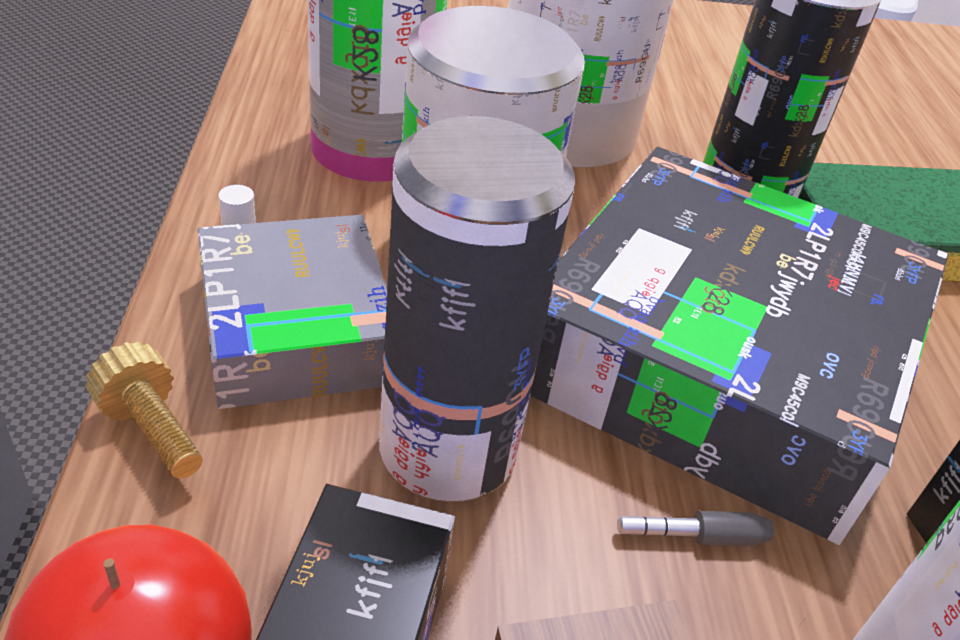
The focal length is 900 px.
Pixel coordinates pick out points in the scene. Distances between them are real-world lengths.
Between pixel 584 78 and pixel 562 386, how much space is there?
7.61 inches

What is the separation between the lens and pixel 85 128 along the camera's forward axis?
178.6cm

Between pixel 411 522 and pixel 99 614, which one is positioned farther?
pixel 411 522

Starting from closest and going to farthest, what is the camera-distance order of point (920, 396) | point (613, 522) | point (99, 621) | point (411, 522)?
1. point (99, 621)
2. point (411, 522)
3. point (613, 522)
4. point (920, 396)

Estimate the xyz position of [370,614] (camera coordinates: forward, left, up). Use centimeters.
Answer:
(25.5, 3.1, -8.3)

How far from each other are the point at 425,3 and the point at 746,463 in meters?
0.26

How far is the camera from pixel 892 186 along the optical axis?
486 millimetres

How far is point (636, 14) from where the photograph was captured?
457mm

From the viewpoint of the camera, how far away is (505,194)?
24.6 centimetres

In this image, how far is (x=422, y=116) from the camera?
370mm

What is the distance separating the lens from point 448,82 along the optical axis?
35.1 cm

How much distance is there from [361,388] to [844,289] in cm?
20.5

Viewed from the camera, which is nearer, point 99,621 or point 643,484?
point 99,621

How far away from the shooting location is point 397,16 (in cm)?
42.1

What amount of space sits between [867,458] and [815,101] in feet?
0.61

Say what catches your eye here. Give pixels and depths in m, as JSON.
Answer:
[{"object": "bolt", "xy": [141, 396], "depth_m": 0.328}, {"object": "box", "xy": [293, 309], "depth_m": 0.357}]

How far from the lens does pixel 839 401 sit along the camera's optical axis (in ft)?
1.07

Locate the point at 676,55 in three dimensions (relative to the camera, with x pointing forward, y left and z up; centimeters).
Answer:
(63.8, -13.9, 18.7)
